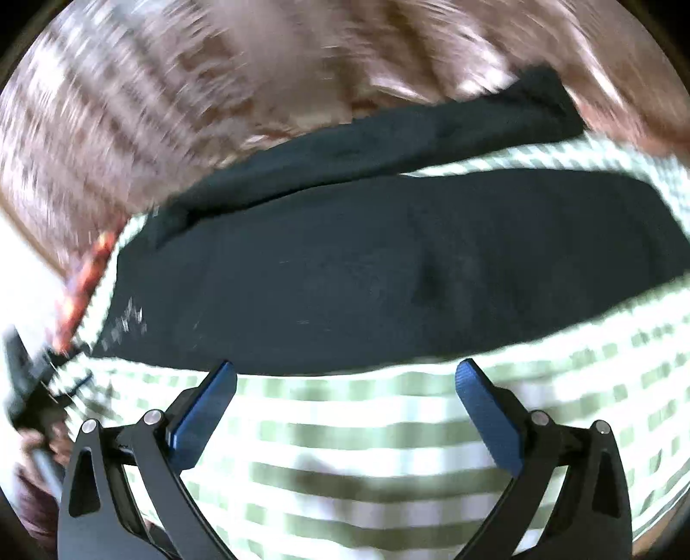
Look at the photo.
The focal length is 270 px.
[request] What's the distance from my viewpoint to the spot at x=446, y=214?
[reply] about 18.6 centimeters
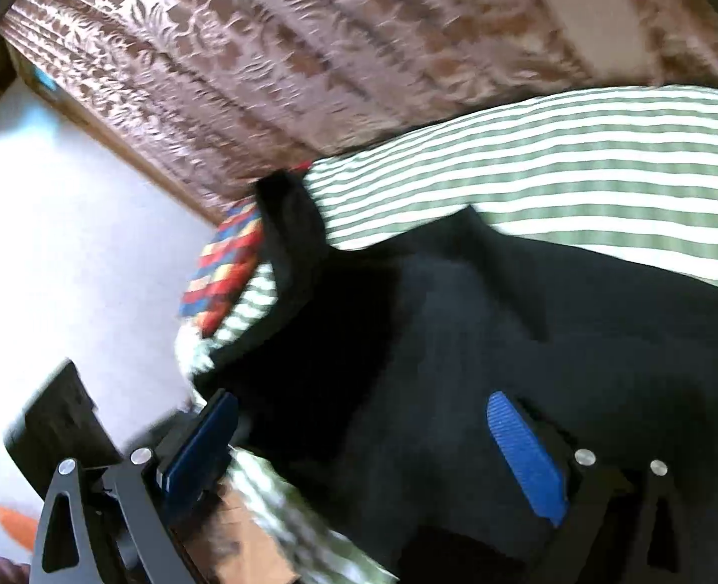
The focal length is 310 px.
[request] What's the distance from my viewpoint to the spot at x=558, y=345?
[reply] about 13.1 centimeters
